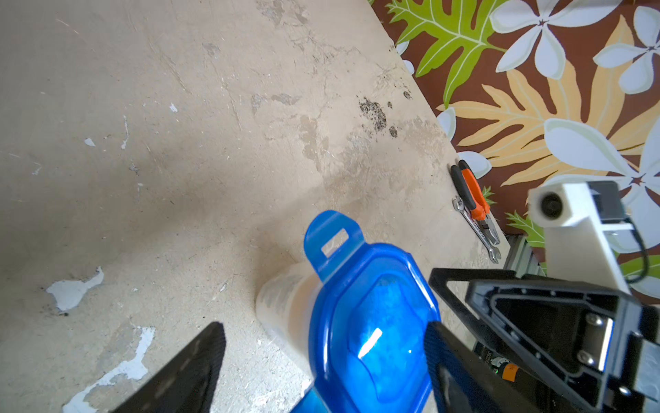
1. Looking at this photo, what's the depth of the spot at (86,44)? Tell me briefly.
Estimated at 20.9 cm.
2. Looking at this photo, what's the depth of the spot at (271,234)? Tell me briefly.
Estimated at 25.0 cm.
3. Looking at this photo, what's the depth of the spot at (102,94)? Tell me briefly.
Estimated at 20.6 cm.
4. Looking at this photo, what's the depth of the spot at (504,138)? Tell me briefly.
Estimated at 46.5 cm.
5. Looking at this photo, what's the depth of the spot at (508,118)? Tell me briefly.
Estimated at 44.5 cm.
